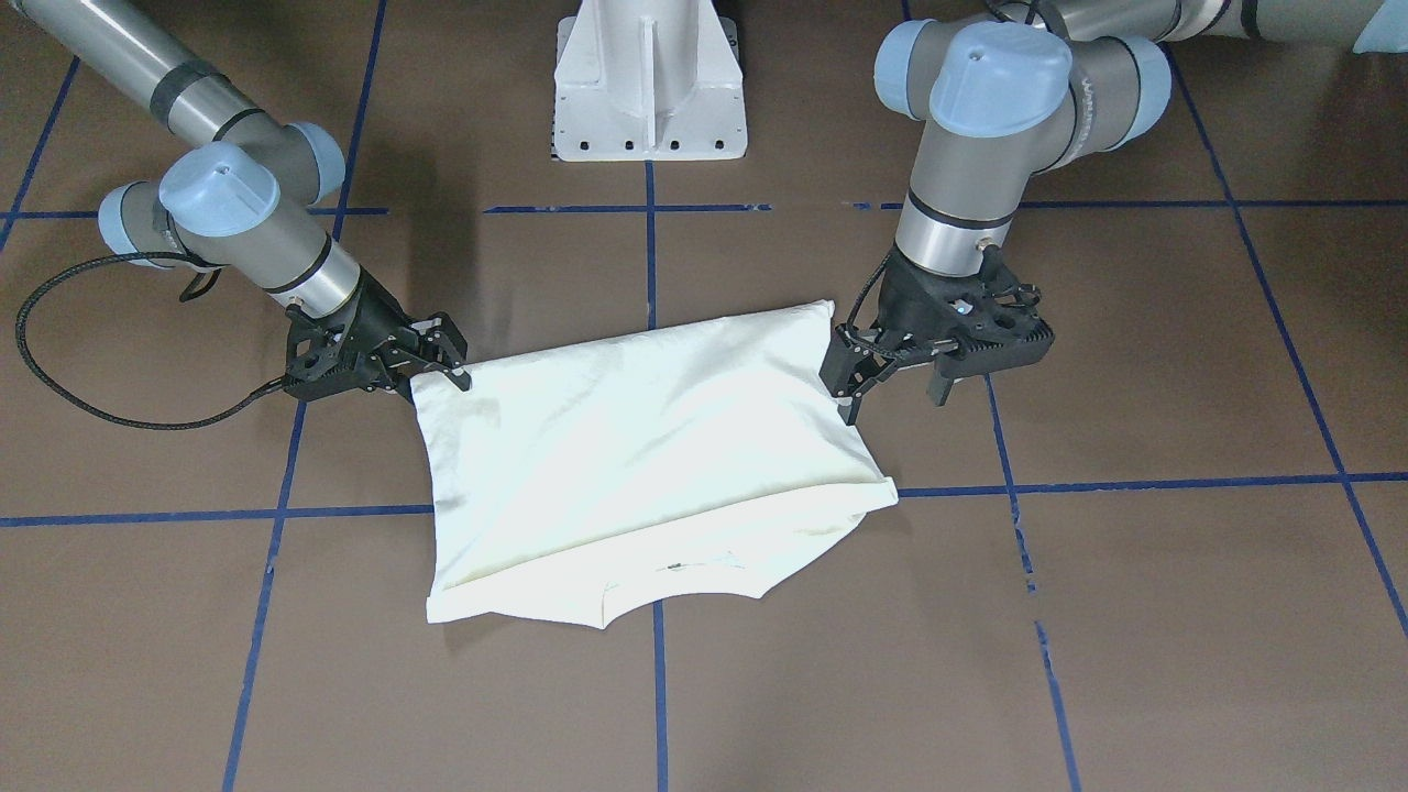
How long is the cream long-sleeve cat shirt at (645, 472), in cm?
47.9
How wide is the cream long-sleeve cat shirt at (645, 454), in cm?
28.7
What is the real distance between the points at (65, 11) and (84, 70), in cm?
44.7
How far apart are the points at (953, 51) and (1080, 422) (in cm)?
56.8
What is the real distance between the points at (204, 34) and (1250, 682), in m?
1.546
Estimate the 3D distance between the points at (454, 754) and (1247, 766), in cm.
77.4
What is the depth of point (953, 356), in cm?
51.3
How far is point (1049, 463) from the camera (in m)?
0.877
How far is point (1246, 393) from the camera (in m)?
0.921
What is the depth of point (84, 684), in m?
0.734
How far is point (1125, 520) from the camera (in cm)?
84.8
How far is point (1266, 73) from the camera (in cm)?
116.2
